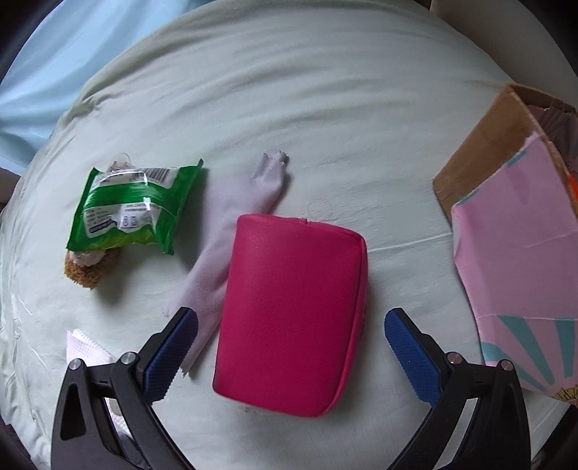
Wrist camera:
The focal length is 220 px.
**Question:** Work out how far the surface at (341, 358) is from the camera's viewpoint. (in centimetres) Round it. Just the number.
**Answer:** 8

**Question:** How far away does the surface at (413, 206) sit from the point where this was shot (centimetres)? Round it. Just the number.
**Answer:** 12

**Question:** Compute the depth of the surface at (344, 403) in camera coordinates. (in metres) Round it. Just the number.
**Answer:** 0.10

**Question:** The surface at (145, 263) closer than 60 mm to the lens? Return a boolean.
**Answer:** false

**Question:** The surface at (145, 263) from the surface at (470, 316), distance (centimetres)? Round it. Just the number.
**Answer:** 22

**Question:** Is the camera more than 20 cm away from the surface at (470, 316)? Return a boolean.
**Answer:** false

